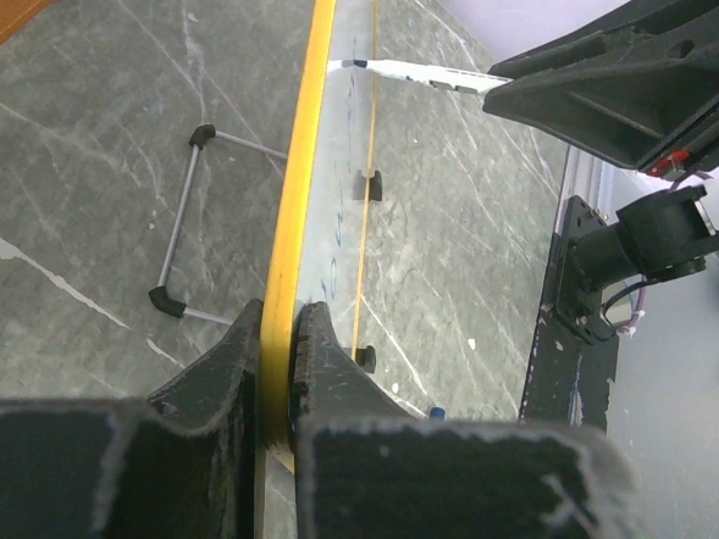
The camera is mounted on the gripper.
forward distance from the jaw tips along the tool axis to the marker at <470, 82>	14 centimetres.
the marker at <470, 82> left/right from fingers	8 centimetres to the right.
